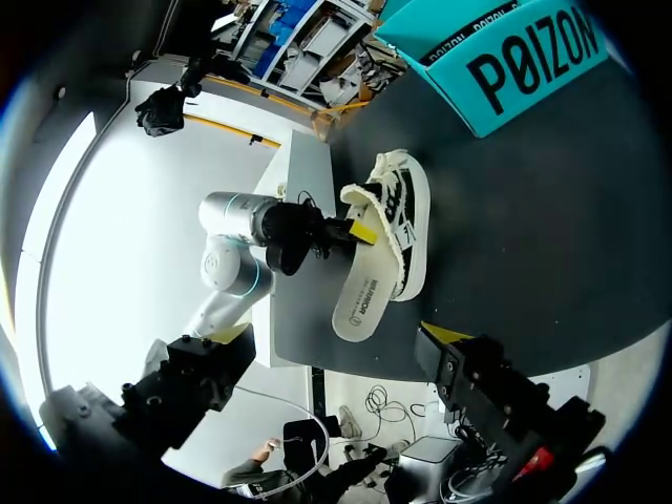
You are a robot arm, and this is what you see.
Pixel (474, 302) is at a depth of 242 mm.
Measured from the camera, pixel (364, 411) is 1226 mm away.
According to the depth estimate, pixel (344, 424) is 1282 mm from the camera.
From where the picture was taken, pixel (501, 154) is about 229 mm away.
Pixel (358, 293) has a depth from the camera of 285 mm.
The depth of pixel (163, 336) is 1092 mm.
